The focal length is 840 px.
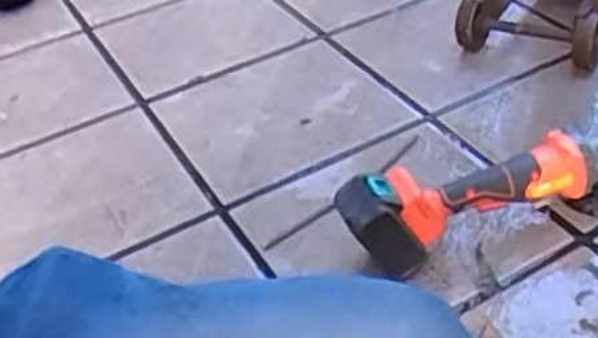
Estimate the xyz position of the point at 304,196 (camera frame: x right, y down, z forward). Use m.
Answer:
(0.009, 0.036, 1.131)

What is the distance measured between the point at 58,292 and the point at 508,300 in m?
0.574

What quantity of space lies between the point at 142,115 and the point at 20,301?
0.903m

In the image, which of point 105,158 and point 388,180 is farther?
point 105,158

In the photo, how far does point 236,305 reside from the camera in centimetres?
44.7

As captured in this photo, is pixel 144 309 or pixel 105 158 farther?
pixel 105 158

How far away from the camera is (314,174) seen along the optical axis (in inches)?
45.47

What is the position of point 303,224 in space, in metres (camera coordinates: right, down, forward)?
(0.007, 0.071, 1.100)

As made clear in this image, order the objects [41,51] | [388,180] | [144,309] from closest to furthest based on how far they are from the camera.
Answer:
[144,309], [388,180], [41,51]

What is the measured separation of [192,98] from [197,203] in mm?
275

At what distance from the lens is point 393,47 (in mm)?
1401

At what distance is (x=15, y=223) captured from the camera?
1210 mm

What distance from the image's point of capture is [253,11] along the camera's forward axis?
158.5cm

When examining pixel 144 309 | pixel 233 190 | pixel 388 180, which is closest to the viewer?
pixel 144 309

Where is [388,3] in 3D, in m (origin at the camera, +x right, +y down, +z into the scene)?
(0.162, -0.302, 1.514)

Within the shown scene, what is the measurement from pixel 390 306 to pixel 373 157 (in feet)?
2.392

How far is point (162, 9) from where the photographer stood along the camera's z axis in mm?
1668

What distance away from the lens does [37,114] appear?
142.3cm

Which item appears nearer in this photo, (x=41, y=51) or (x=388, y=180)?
(x=388, y=180)

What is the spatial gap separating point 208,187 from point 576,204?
0.492m

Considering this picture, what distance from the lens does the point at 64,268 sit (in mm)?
501

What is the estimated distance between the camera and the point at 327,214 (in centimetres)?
109.4

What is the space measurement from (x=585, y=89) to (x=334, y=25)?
48.6cm
